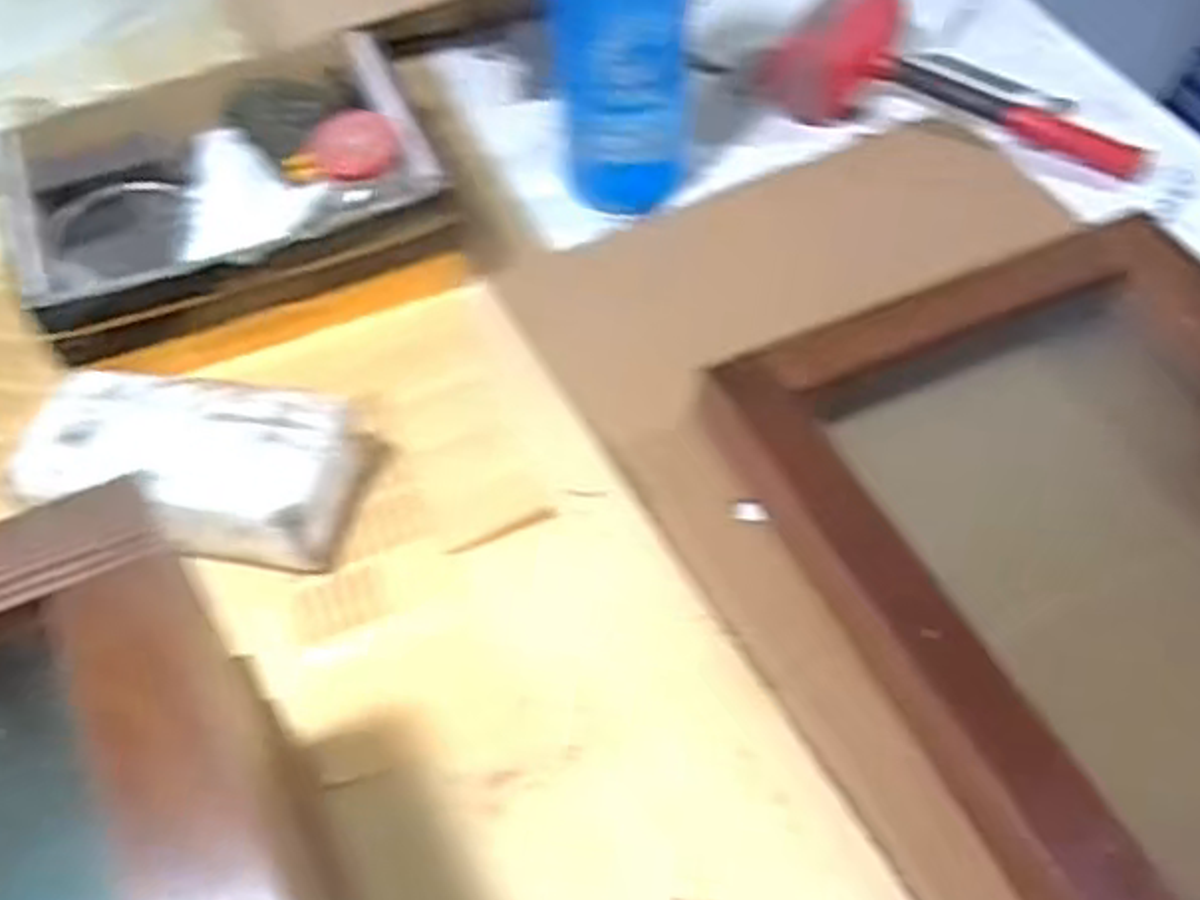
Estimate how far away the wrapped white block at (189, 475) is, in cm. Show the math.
Opposite edges: (18, 440), (361, 492)
Physical span: about 22.6 cm
Span in the image = sqrt((361 - 18)^2 + (492 - 440)^2) = 347 px
Focal length: about 1130 px
Depth = focal length * physical span / span in the image = 1130 * 22.6 / 347 = 73.6 cm
